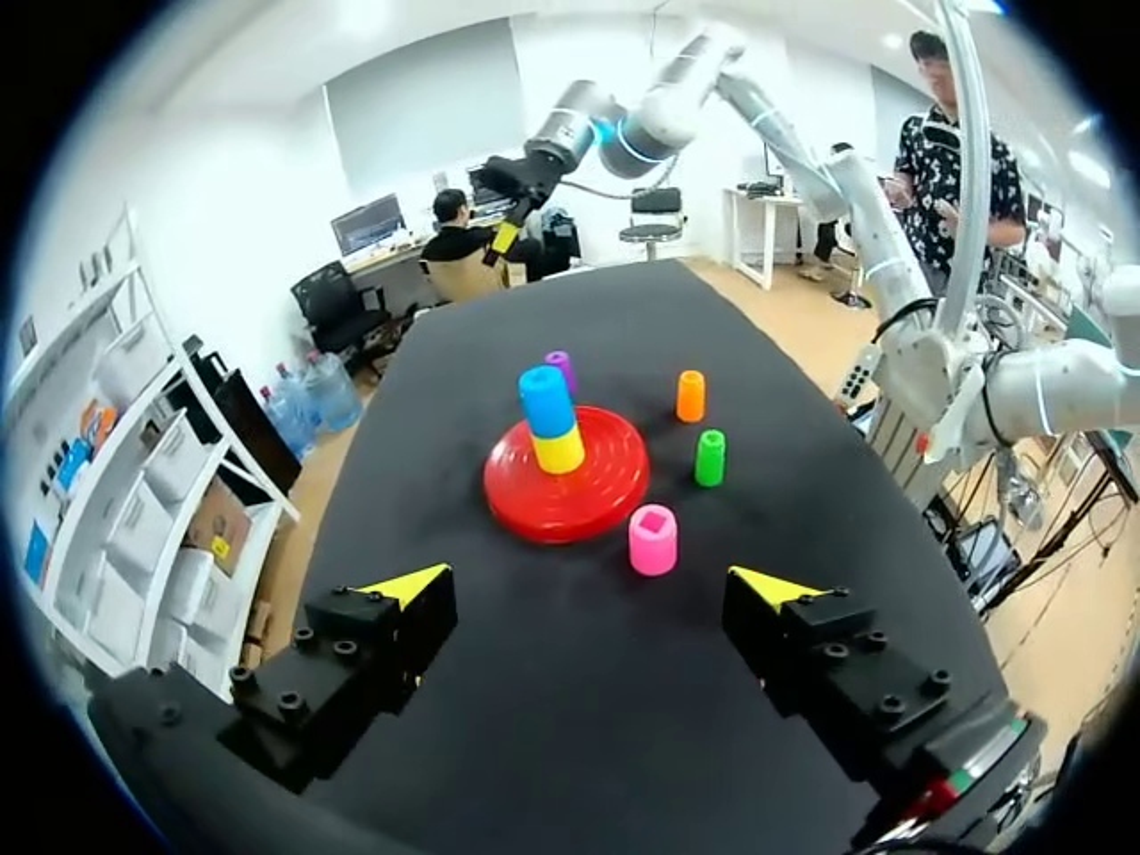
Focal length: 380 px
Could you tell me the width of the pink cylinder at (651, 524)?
4 centimeters
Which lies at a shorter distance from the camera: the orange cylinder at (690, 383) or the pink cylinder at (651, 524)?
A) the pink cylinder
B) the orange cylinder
A
